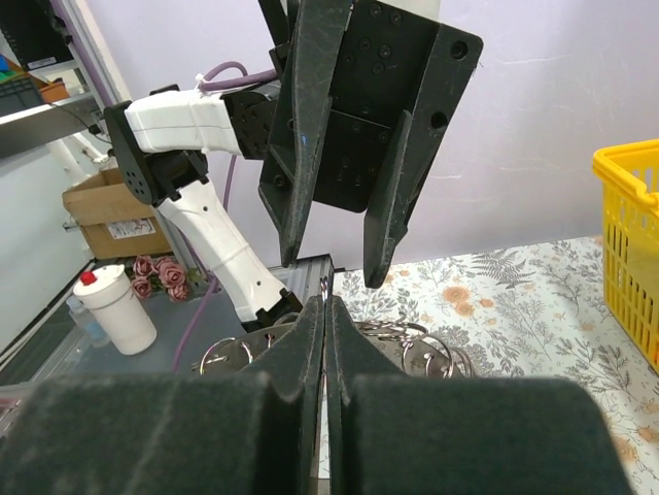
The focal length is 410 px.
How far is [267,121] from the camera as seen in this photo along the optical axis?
0.313m

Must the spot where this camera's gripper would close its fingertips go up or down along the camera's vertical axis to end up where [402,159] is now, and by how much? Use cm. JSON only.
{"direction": "up", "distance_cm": 5.8}

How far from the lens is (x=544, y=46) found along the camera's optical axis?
65.7cm

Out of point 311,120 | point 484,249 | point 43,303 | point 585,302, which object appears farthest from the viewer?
point 43,303

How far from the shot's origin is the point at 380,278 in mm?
159

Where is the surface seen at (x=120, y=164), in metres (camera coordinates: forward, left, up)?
(0.489, 0.254, 0.106)

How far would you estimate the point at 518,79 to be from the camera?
2.250 feet

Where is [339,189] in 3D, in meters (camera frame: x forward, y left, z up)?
(0.222, -0.005, 0.034)

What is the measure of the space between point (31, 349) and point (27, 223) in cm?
80.3

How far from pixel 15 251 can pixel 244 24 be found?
96.31 inches

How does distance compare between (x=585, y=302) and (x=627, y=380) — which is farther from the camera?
(x=585, y=302)

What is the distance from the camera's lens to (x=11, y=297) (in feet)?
7.569

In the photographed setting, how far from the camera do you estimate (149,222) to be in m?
0.949

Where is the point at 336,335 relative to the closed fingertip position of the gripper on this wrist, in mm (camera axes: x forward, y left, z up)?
(-48, -3, -2)

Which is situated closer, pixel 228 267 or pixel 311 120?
pixel 311 120

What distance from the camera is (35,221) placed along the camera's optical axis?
2495mm

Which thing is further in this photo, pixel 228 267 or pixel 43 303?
pixel 43 303

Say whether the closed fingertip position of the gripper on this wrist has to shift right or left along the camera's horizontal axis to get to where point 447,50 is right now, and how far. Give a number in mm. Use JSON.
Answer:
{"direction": "right", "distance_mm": 53}

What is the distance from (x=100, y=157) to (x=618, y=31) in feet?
4.432

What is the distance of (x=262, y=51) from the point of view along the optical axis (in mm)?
675

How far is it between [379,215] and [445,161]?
0.645 meters

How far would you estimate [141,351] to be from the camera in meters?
0.773

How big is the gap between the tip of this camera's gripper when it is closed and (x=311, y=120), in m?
0.075

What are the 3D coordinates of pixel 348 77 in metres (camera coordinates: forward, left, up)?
(0.191, -0.009, 0.082)

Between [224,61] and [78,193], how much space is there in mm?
532

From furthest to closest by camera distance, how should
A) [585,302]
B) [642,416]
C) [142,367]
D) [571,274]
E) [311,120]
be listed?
[142,367] → [571,274] → [585,302] → [642,416] → [311,120]

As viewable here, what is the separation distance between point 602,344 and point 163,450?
67.0 cm
